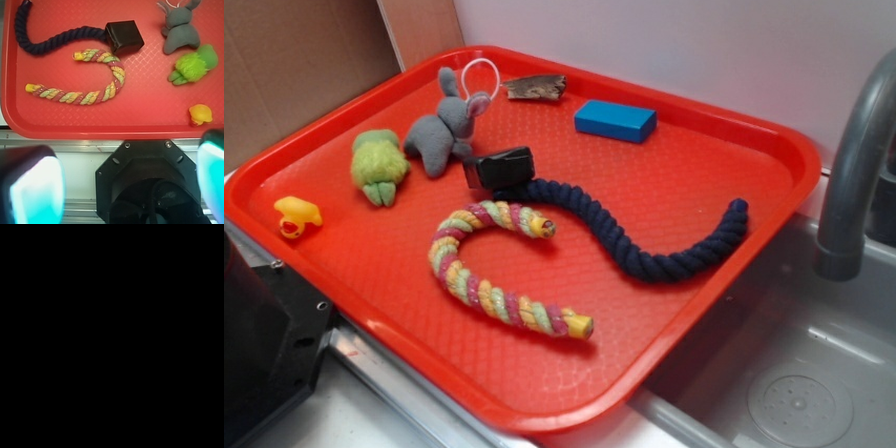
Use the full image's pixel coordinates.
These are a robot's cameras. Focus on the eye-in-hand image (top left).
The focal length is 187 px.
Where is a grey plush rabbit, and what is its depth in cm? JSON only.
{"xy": [180, 30], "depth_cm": 27.0}
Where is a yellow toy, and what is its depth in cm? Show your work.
Location: (200, 114)
Edge pixels: (190, 116), (211, 112)
Size in the image = sqrt((211 - 190)**2 + (116 - 112)**2) = 21 px
Physical size ~ 3.1 cm
Distance from the camera = focal length * physical size / size in the image = 187 * 3.1 / 21 = 27.6 cm
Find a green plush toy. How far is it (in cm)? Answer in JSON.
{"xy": [193, 65], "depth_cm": 26.6}
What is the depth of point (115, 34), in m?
0.249
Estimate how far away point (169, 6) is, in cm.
29.7
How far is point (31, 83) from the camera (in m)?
0.280
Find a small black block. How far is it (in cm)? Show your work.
Location: (124, 37)
Edge pixels: (108, 40), (139, 33)
Size in the image = sqrt((139 - 108)**2 + (40 - 33)**2) = 32 px
Physical size ~ 4.6 cm
Distance from the camera = focal length * physical size / size in the image = 187 * 4.6 / 32 = 26.9 cm
